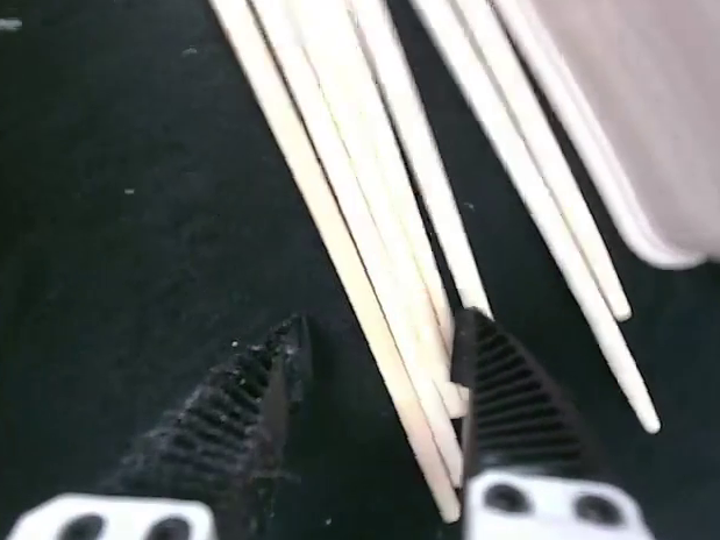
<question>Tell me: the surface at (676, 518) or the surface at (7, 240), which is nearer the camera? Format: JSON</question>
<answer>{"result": "surface at (7, 240)"}</answer>
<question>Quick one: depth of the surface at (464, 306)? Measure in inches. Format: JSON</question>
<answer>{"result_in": 5.4}</answer>
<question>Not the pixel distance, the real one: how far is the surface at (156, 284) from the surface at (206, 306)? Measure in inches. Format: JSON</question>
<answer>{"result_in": 0.5}</answer>
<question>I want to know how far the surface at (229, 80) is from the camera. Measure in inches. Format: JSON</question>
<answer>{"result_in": 4.5}</answer>
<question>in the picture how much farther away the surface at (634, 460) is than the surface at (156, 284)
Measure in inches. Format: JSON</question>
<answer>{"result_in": 1.2}</answer>
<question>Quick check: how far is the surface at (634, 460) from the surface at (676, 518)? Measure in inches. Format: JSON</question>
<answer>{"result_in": 1.0}</answer>
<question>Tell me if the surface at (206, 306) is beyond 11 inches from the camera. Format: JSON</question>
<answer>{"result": false}</answer>
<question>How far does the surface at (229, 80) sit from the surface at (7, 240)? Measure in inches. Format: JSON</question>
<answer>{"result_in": 2.3}</answer>
